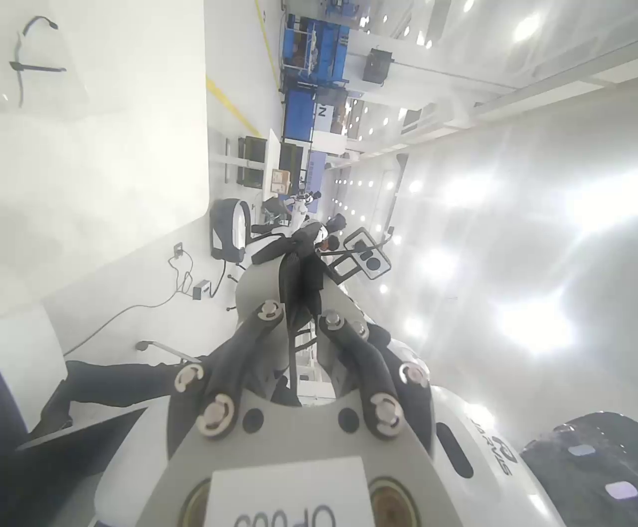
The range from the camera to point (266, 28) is 3.3 m.
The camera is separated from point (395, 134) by 5.7 m.
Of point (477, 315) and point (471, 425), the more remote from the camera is point (477, 315).
